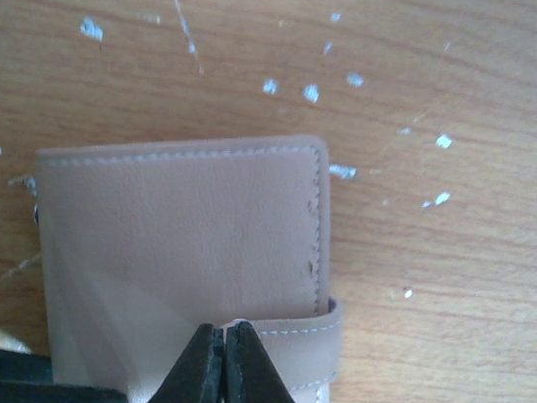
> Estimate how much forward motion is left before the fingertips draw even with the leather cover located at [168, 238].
12 millimetres ahead.
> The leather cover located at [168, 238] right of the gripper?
No.
